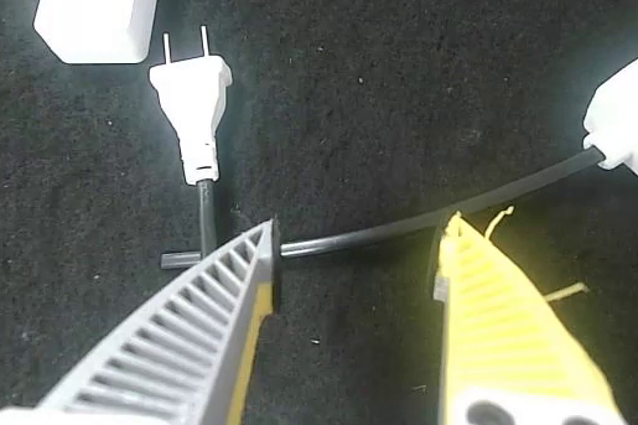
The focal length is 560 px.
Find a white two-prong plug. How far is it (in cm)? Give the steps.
Pixel: (191, 86)
Opposite edges: (167, 115), (225, 94)
Apparent size = √((225 − 167)² + (115 − 94)²) = 62 px
Real size ≈ 1.9 cm
Depth = focal length × real size ÷ apparent size = 560 × 1.9 ÷ 62 = 17.2 cm
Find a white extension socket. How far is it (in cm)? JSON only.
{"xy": [94, 15], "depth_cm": 18.5}
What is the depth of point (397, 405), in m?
0.16
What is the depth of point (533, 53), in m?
0.19
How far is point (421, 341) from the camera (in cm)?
16.2
